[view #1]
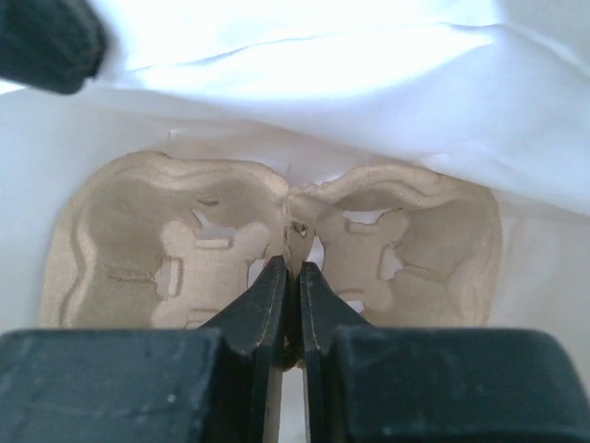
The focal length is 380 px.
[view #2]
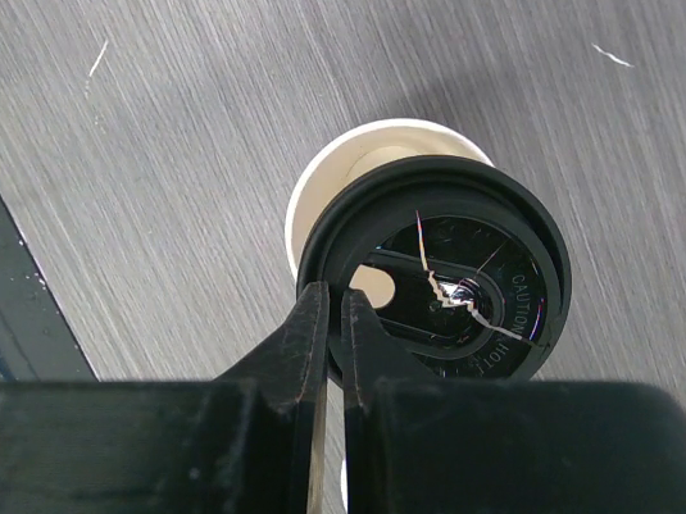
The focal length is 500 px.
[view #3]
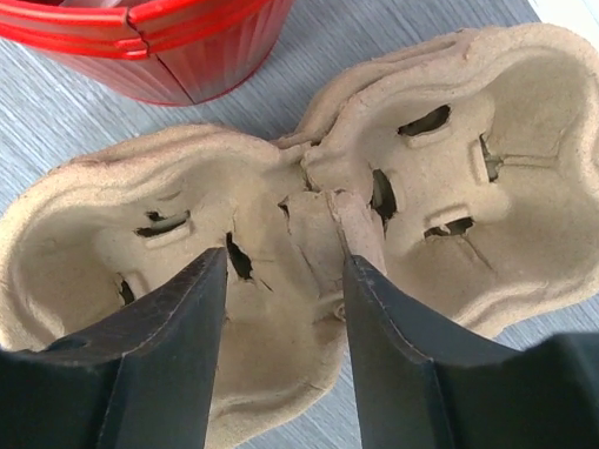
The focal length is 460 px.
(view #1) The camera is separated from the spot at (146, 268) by sixteen centimetres.
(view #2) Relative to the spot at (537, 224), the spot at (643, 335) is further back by sixteen centimetres.
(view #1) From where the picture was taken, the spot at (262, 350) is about seven centimetres away.
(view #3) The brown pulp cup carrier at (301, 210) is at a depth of fourteen centimetres.
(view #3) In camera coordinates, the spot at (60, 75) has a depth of twenty centimetres.
